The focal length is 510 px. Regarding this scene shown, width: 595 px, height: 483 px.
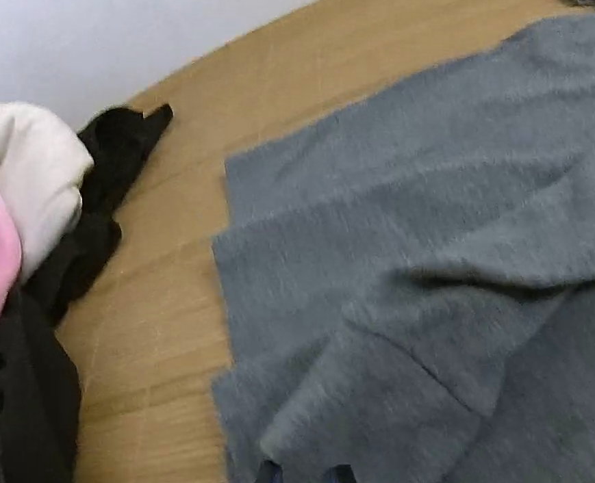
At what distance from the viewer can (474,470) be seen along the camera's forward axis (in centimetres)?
17.1

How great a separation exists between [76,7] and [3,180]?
0.34 metres

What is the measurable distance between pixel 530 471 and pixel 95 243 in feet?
1.39

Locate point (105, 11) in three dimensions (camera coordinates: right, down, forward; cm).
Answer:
(-28.9, -36.8, 69.5)

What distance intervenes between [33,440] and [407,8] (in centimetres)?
56.5

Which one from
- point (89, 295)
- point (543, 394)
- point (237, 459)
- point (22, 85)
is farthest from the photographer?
point (22, 85)

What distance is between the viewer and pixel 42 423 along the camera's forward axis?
0.28 meters

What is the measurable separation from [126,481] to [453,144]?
29.6cm

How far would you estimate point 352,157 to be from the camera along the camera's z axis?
369 millimetres

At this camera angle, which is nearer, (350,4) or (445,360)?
(445,360)

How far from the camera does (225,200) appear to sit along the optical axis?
0.42 metres

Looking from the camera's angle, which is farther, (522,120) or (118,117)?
(118,117)

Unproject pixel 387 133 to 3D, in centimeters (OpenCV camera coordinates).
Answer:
(6.5, -8.2, 37.0)

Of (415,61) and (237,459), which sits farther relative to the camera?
(415,61)

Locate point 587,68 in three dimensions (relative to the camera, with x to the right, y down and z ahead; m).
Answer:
(0.210, -0.140, 0.322)

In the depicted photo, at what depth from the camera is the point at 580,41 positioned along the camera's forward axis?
0.34m

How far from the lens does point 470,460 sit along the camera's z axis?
0.574 feet

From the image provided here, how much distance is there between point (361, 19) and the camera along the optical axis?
580mm

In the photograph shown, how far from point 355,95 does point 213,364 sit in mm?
275

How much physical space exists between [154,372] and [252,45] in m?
0.52

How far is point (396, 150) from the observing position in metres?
0.35

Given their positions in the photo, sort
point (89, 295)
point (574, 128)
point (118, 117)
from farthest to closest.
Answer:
point (118, 117) > point (89, 295) > point (574, 128)

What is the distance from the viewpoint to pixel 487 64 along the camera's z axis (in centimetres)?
37.6
